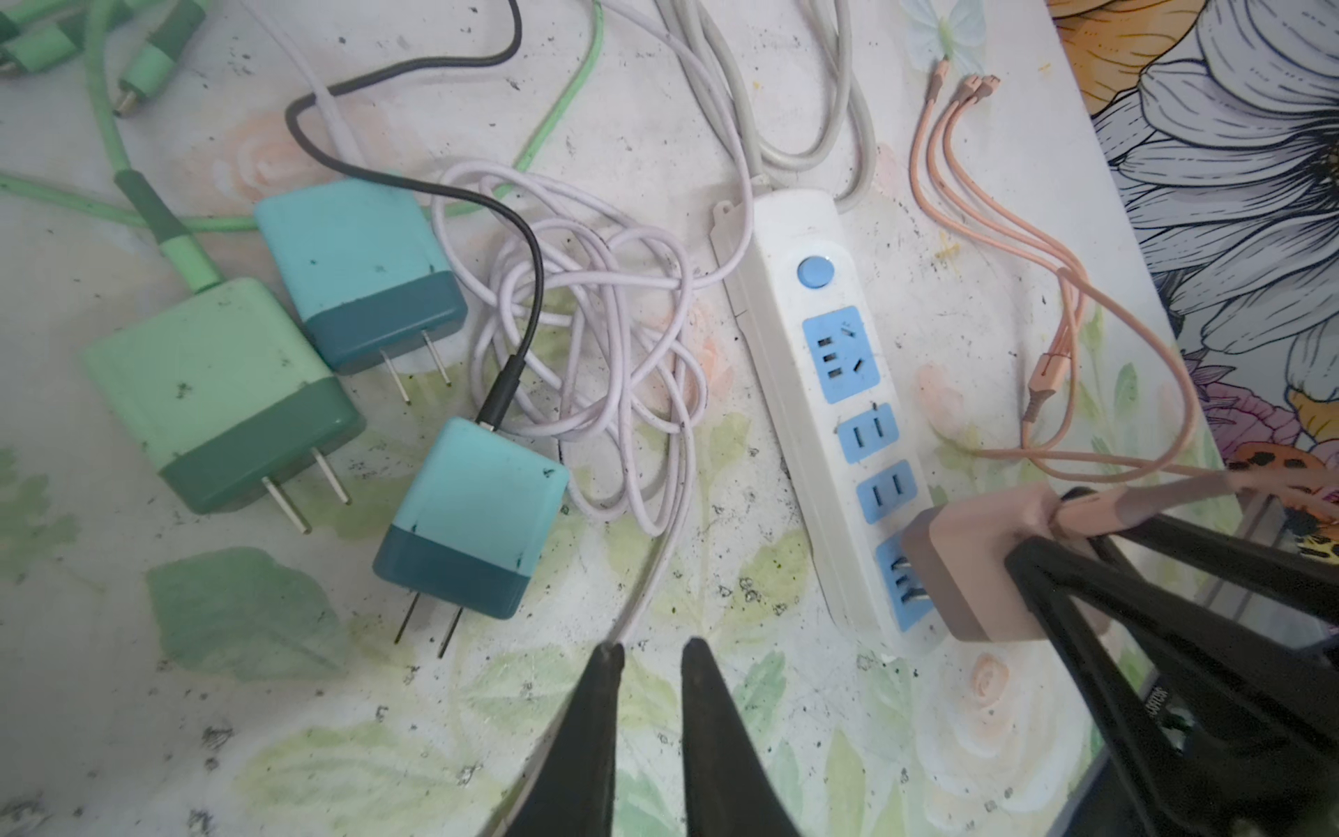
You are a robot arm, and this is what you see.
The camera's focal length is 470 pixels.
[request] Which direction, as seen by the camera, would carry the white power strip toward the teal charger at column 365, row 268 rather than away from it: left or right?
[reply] left
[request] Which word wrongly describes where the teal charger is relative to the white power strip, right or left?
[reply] right
